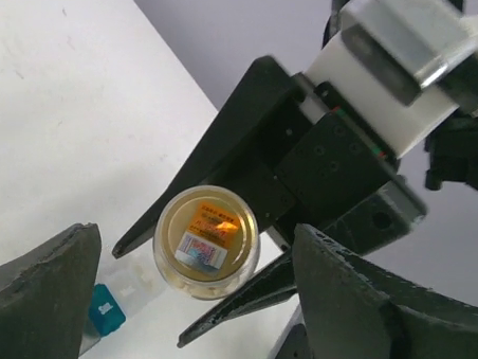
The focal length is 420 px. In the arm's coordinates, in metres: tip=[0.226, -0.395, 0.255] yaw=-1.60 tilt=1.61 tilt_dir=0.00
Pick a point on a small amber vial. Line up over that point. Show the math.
Small amber vial: at (206, 237)
Spot straight below the gripper: (167, 253)
Gap right in the picture ≈ 0.011 m
Gap up in the picture ≈ 0.005 m
Picture right, in the arm's axes = (cos(yaw), sin(yaw)) = (cos(-1.60), sin(-1.60)) = (-0.029, -1.000)
Picture up, in the arm's axes = (-sin(yaw), cos(yaw)) = (1.000, -0.029)
Move = gap right × picture right + gap up × picture up = 0.011 × (-0.029, -1.000) + 0.005 × (1.000, -0.029) = (0.005, -0.011) m
Goal = tip + move = (0.226, -0.395) + (0.005, -0.011) = (0.231, -0.406) m
Distance to move = √(0.005² + (-0.011)²) = 0.012 m
Already lined up (within 0.02 m)? 0.012 < 0.02, so yes
